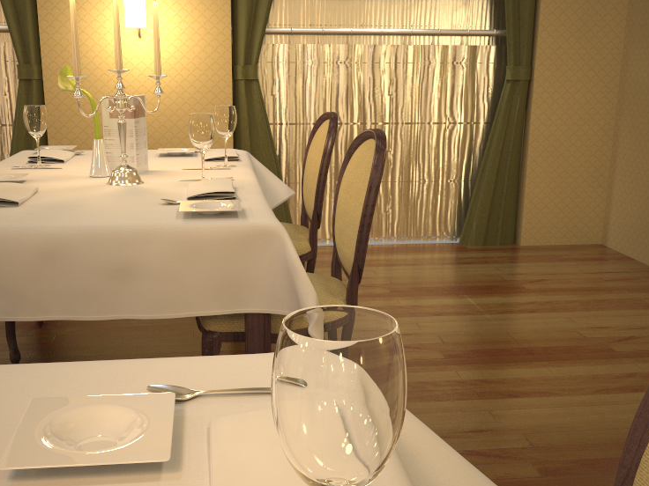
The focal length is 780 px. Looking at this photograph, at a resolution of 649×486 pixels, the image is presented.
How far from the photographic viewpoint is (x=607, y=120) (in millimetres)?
5045

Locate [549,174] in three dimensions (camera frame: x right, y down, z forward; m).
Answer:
(1.43, -0.43, 5.06)

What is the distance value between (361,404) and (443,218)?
4820 mm

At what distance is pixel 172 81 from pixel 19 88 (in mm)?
876

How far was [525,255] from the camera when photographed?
4.87 meters

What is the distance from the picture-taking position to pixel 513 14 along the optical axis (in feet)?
15.9

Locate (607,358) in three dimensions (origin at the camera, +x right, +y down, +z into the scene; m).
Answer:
(1.14, 0.47, 3.17)

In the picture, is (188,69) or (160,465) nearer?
(160,465)

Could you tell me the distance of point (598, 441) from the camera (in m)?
2.46

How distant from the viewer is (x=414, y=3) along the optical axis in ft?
16.2

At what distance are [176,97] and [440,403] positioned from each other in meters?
2.69

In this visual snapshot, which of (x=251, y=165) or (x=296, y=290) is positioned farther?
(x=251, y=165)

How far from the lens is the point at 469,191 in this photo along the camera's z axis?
5200mm

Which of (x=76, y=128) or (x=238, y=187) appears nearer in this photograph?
(x=238, y=187)

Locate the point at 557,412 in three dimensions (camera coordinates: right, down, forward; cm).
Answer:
(79, 58, 266)

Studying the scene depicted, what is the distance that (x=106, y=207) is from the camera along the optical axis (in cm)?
214

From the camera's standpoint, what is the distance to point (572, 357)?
3.18 meters

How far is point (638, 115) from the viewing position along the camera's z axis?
4.78m

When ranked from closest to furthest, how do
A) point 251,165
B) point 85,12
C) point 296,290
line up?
1. point 296,290
2. point 251,165
3. point 85,12

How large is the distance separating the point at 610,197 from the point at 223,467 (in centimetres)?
479

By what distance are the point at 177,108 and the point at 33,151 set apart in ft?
4.30

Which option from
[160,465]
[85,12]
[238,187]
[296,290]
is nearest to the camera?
[160,465]

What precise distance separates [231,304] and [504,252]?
325 centimetres
